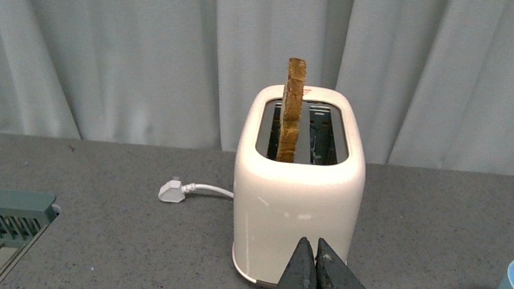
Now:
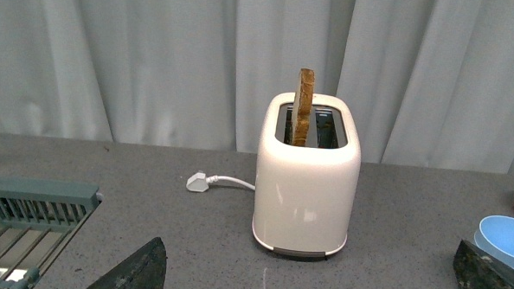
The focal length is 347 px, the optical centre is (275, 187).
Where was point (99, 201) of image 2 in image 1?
[57, 213]
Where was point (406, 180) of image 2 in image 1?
[416, 185]
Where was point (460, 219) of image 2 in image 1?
[481, 235]
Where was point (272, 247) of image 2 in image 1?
[254, 280]
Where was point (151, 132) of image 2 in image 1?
[124, 128]
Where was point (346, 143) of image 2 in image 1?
[347, 155]
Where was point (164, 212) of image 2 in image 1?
[130, 229]
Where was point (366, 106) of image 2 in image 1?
[371, 100]
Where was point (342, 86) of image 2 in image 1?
[342, 79]
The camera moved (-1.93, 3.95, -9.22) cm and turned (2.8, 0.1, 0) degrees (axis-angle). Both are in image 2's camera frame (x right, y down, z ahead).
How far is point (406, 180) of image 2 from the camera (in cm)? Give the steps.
Match in image 1: (416, 185)
Lens distortion: small
With the camera's turn undone = (416, 185) rotated by (-2.8, -0.1, 0) degrees = (415, 202)
Shift in y = 202 - 180 = 22 px
Pixels from centre = 202 - 187 = 15 px
Depth = (focal length * move down - pixels from centre * move ahead) / shift = (347 * 3.95 - 15 * (-9.22)) / 22 = (1370.65 - (-138.3)) / 22 = 1508.95 / 22 = 68.6 cm
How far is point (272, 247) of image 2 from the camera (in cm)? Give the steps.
Match in image 1: (254, 280)
Lens distortion: small
With the camera's turn undone = (254, 280) rotated by (-2.8, -0.1, 0) degrees = (253, 298)
Shift in y = 298 - 247 = 51 px
Pixels from centre = 298 - 187 = 111 px
Depth = (focal length * move down - pixels from centre * move ahead) / shift = (347 * 3.95 - 111 * (-9.22)) / 51 = (1370.65 - (-1023.42)) / 51 = 2394.07 / 51 = 46.9 cm
